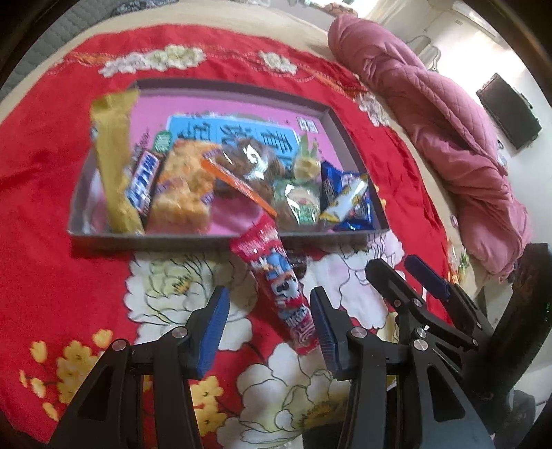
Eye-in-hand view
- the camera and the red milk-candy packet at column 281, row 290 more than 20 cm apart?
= No.
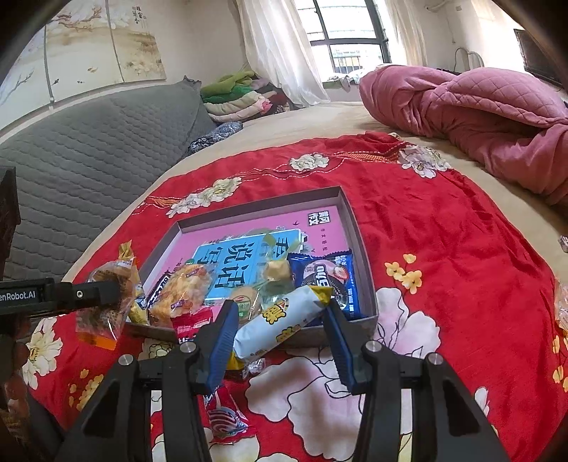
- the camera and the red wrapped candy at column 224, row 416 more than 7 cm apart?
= Yes.
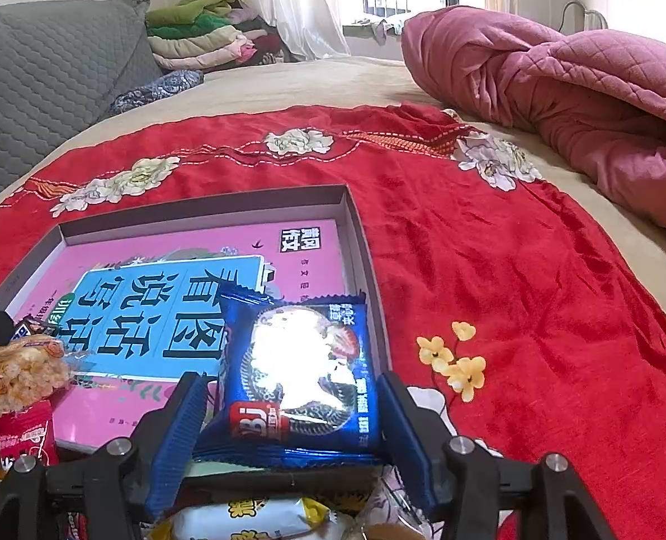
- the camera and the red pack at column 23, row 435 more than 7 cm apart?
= Yes.
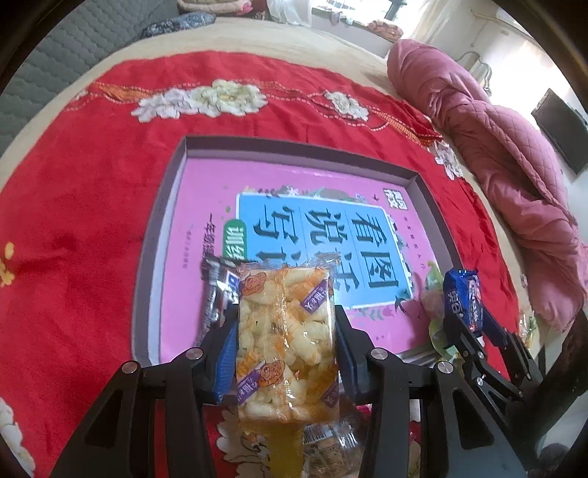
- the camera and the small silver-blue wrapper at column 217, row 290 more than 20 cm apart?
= No.
